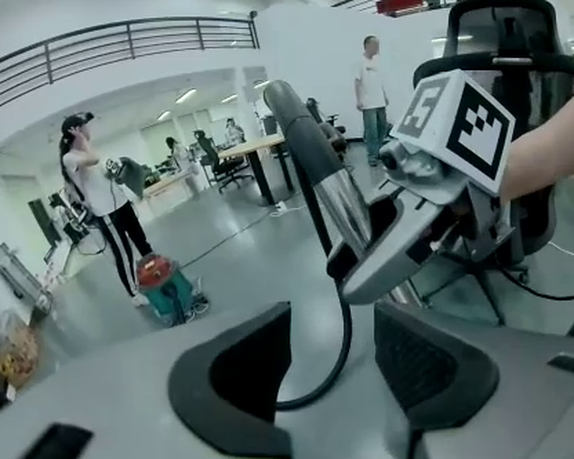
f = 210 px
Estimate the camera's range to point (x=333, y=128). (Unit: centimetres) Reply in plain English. Its depth is about 282 cm.
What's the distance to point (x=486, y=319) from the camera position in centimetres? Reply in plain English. Somewhere near 70 cm.
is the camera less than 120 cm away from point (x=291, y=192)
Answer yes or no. No.
